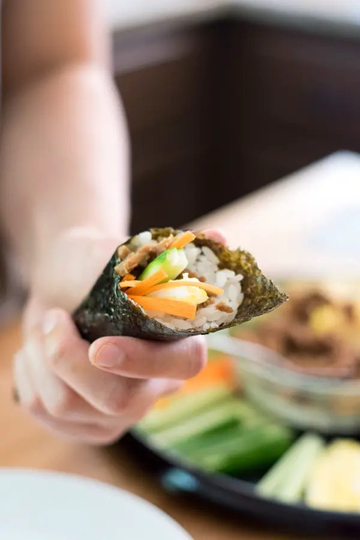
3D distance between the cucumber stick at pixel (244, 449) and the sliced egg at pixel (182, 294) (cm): 19.4
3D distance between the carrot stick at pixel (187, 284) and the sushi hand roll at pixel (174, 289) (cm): 0.7
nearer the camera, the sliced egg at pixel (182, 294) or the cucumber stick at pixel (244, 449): sliced egg
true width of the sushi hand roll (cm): 5.2
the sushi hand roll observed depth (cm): 50.0
